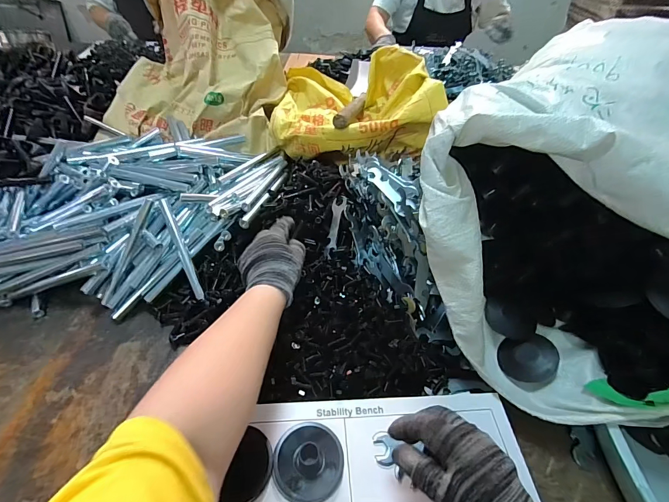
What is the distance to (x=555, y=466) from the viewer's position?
15.72 inches

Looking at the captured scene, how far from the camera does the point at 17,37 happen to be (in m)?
1.072

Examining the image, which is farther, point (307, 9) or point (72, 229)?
point (307, 9)

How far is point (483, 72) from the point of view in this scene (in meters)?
0.930

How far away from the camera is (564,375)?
1.413 ft

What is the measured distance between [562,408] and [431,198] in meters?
0.294

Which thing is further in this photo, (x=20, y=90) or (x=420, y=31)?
(x=420, y=31)

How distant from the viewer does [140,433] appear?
215 mm

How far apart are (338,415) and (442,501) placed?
0.157m

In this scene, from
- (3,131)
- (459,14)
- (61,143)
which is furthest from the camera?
(459,14)

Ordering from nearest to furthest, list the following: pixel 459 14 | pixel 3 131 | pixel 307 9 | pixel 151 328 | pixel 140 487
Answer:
pixel 140 487 → pixel 151 328 → pixel 3 131 → pixel 459 14 → pixel 307 9

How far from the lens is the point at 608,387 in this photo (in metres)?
0.392

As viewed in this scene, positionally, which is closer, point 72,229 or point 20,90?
point 72,229

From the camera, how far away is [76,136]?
2.397 feet

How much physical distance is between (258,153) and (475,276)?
1.643 ft

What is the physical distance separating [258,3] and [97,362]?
815 mm

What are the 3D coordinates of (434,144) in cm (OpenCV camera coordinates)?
(11.9, -12.6, 40.8)

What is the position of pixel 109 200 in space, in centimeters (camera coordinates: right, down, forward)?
(-36.0, -8.0, 54.8)

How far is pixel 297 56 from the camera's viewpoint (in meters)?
1.419

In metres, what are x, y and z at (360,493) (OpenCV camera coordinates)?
(0.026, 0.243, 0.344)

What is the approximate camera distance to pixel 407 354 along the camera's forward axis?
0.442m

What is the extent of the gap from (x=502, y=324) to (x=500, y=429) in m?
0.134
